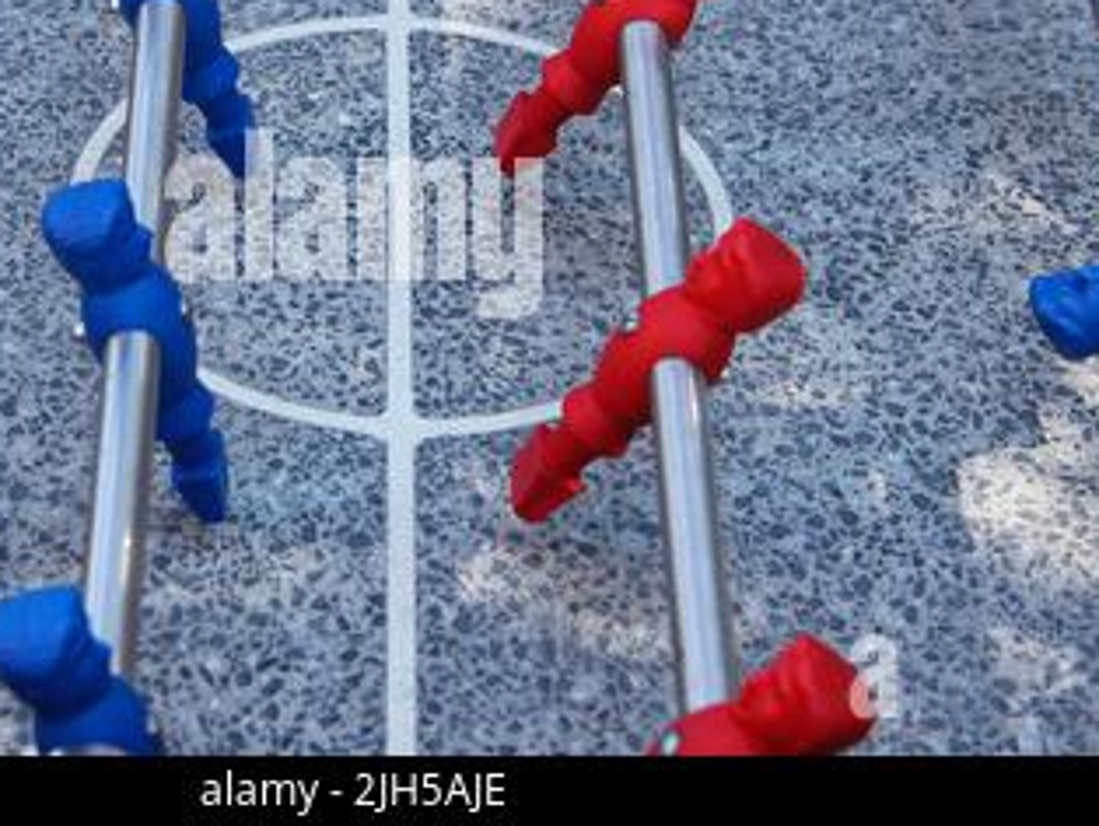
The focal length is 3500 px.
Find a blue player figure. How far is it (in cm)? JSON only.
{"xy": [141, 309], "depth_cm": 97.4}
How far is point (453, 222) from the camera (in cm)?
112.9
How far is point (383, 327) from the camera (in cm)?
109.8
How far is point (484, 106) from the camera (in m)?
1.164
